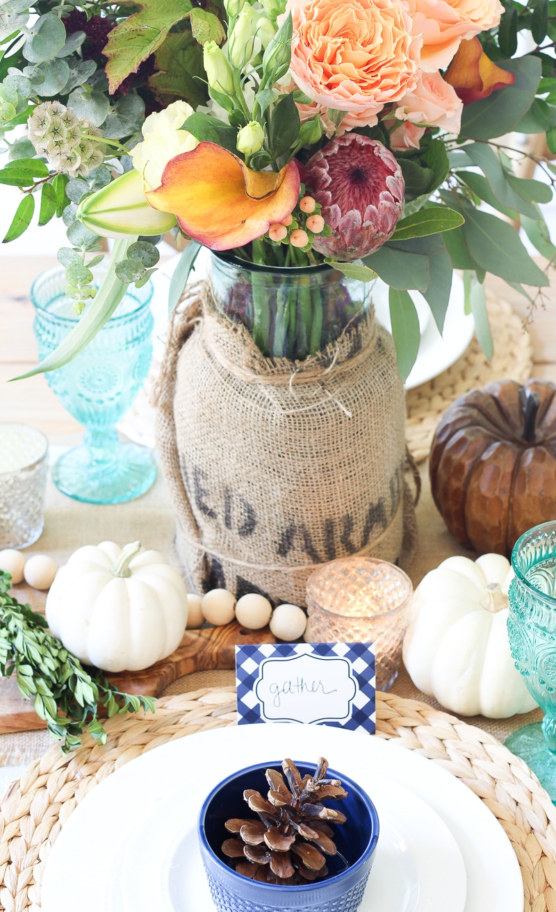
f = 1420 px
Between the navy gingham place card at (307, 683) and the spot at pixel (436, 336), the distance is 18.0 in.
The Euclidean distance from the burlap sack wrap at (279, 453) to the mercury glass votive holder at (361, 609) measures 4.7 in.
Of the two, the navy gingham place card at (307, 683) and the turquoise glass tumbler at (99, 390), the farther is the turquoise glass tumbler.
